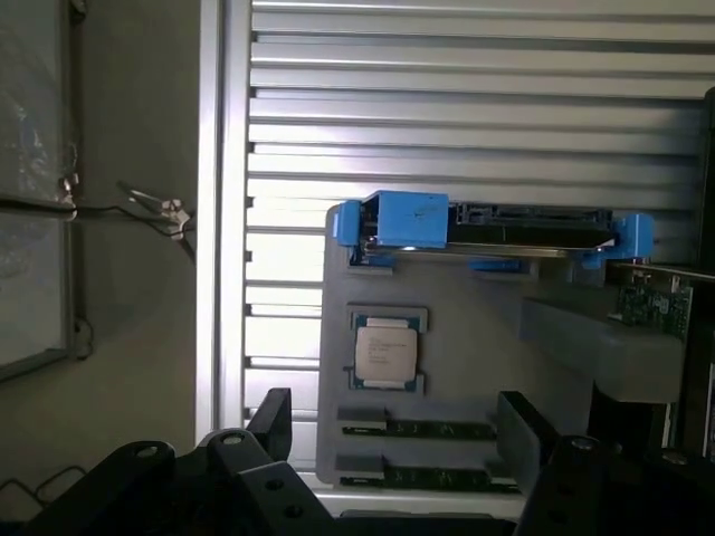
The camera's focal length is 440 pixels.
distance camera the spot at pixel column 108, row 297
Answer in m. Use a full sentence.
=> The spot at pixel column 108, row 297 sits 1.160 m from the camera.
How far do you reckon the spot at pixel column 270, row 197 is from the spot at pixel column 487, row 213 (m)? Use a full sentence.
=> The straight-line distance between the spot at pixel column 270, row 197 and the spot at pixel column 487, row 213 is 0.198 m.
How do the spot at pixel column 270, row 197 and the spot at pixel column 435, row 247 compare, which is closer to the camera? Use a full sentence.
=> Of the spot at pixel column 270, row 197 and the spot at pixel column 435, row 247, the shallower in depth is the spot at pixel column 435, row 247.
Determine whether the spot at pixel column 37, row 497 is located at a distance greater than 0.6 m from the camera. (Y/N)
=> Y
